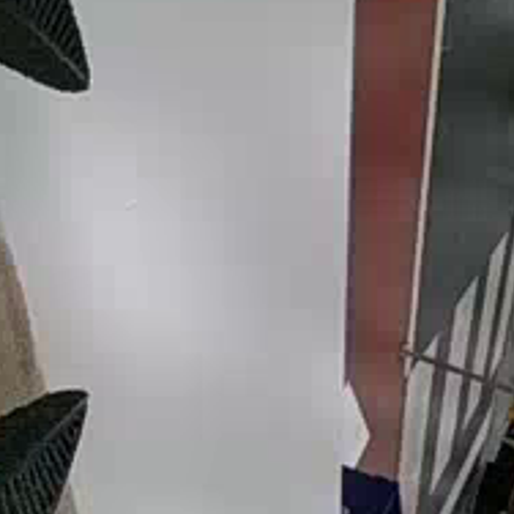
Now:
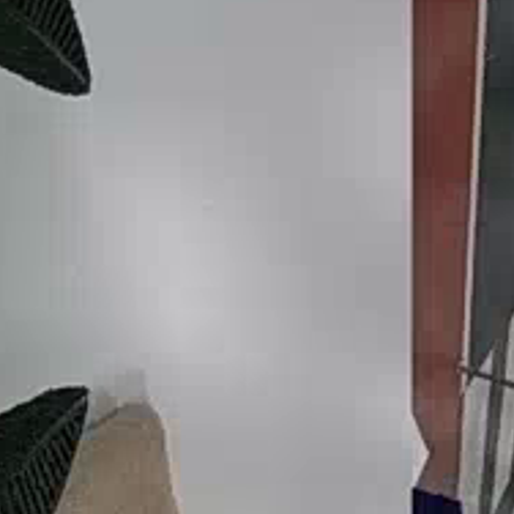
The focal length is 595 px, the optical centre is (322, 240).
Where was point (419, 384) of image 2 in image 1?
[364, 367]
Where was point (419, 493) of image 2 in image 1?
[357, 474]
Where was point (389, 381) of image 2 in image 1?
[320, 377]
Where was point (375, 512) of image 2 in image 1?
[303, 505]
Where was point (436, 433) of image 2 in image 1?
[378, 414]
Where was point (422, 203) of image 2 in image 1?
[373, 189]
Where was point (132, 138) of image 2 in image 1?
[36, 139]
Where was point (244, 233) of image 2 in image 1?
[164, 235]
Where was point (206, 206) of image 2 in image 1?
[121, 208]
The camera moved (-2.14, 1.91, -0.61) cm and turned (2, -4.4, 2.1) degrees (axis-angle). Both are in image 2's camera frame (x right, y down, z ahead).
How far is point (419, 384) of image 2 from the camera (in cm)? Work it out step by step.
In image 1: (364, 367)
Lens distortion: small
Corrected for the turn = (364, 367) rotated by (-2, 4.4, -2.1) degrees = (416, 388)
Shift in y = 388 - 384 = 4 px, too small to triangulate
Depth by eye ≈ 327.2 cm
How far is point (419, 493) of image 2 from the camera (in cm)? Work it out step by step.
In image 1: (357, 474)
Lens distortion: small
Corrected for the turn = (357, 474) rotated by (-2, 4.4, -2.1) degrees = (413, 498)
Shift in x = 413 - 419 = -6 px, too small to triangulate
Depth by eye ≈ 231.1 cm
